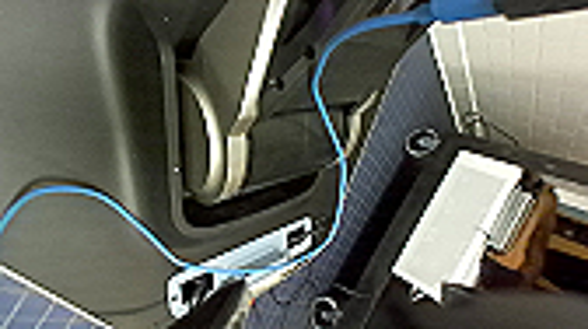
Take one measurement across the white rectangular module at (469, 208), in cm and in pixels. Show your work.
Actual size ≈ 55.1 cm
Edges: (423, 292), (496, 161)
Size in the image = √((496 − 423)² + (292 − 161)²) = 150 px
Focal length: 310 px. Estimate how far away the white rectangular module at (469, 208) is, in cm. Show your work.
Distance = focal length × actual size / size in the image = 310 × 55.1 / 150 = 113.9 cm
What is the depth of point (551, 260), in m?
1.432
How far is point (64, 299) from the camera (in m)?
0.266
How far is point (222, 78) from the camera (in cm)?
23.2
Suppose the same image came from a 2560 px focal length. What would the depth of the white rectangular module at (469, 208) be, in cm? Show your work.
Distance = focal length × actual size / size in the image = 2560 × 55.1 / 150 = 940.4 cm
